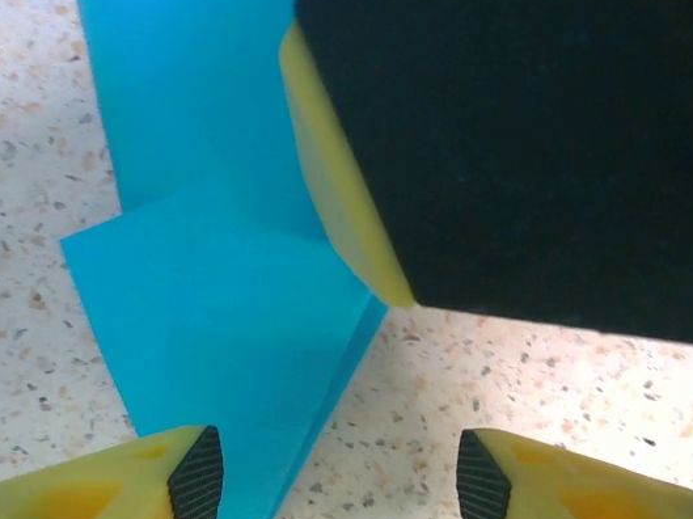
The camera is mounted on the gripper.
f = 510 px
**Question:** Guess how far the paper sheet at pixel 216,306 is from the lens.
(A) 12.2 centimeters (B) 57.7 centimeters (C) 34.4 centimeters (D) 20.5 centimeters
**Answer:** (A) 12.2 centimeters

**Question:** At what distance from the camera does the point at 474,393 appear?
(A) 12.3 centimeters (B) 22.6 centimeters
**Answer:** (A) 12.3 centimeters

**Question:** i need the depth for the point at 252,81
(A) 37.6 centimeters (B) 13.0 centimeters (C) 22.1 centimeters
**Answer:** (B) 13.0 centimeters

**Question:** i need the depth for the point at 453,437
(A) 18.2 centimeters (B) 12.2 centimeters
**Answer:** (B) 12.2 centimeters

